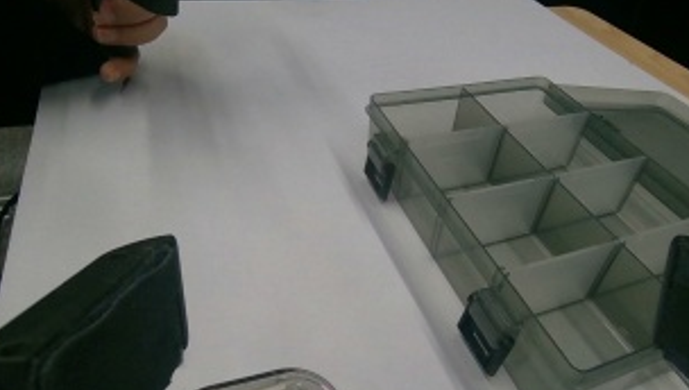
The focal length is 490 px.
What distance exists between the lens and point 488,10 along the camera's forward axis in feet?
1.781

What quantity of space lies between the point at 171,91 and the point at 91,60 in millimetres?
59

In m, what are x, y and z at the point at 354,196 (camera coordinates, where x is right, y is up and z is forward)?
(0.007, -0.001, 0.289)

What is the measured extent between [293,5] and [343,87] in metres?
0.172

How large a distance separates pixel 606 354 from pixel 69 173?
0.972 ft

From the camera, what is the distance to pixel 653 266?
0.754 ft

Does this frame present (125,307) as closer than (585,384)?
Yes

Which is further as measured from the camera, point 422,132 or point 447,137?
point 422,132

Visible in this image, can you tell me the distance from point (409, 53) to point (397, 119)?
0.162 meters

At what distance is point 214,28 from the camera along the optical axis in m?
0.456

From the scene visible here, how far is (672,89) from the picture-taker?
42.0cm

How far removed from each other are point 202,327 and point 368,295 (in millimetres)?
75

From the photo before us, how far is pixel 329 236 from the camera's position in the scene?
26.2 centimetres

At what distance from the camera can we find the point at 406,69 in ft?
1.382

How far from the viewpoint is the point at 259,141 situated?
1.068 ft

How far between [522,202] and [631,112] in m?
0.185

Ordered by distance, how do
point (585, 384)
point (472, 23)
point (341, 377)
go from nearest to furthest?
point (585, 384) → point (341, 377) → point (472, 23)

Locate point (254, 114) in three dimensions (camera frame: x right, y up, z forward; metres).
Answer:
(-0.061, 0.055, 0.349)

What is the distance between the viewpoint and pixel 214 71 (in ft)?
1.293

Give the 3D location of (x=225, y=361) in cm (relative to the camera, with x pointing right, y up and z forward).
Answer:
(-4.9, -6.9, 20.3)

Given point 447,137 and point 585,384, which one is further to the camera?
point 447,137

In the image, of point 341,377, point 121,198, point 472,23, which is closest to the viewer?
point 341,377

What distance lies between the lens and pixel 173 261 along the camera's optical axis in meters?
0.084
